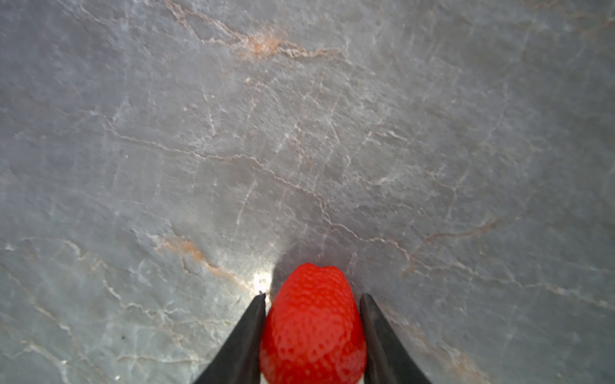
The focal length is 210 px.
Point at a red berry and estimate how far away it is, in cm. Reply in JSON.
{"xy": [312, 339], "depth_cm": 7.1}
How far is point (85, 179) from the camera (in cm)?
11.4
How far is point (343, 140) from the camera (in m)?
0.098
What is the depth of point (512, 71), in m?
0.088
